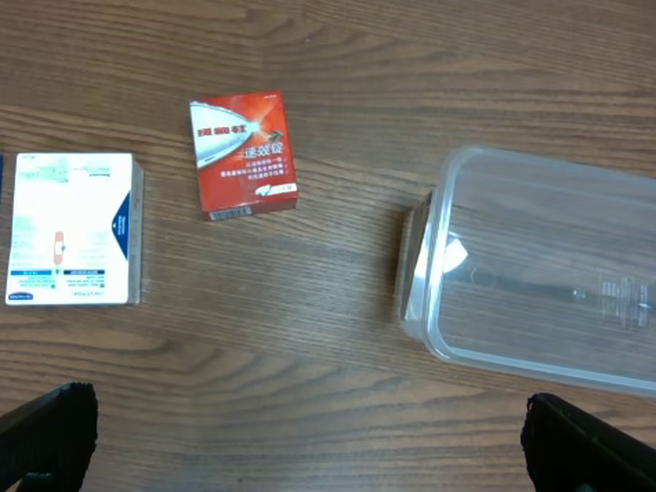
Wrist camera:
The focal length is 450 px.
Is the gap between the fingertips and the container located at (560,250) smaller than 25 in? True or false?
true
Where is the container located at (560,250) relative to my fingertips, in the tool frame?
right: 8.3 in, down: 3.7 in, forward: 10.5 in
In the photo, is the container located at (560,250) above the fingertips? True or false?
true
